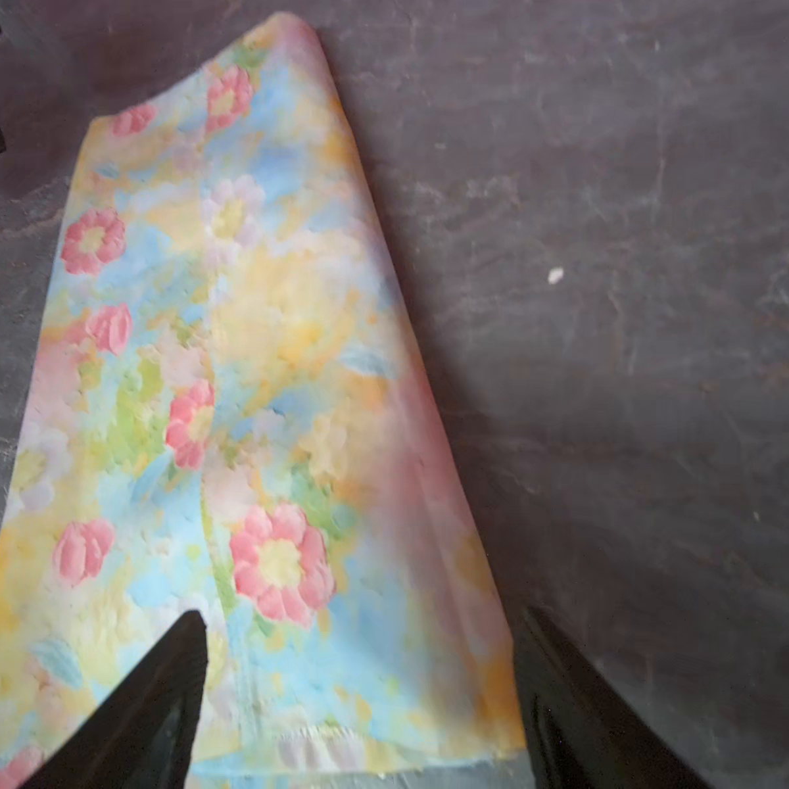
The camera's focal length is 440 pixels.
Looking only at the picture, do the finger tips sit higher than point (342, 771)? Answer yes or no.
Yes
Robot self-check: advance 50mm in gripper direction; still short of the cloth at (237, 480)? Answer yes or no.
Yes
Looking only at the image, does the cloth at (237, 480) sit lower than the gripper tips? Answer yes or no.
No
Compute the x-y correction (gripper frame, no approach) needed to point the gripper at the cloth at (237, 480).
Left 4.8cm, then down 2.4cm
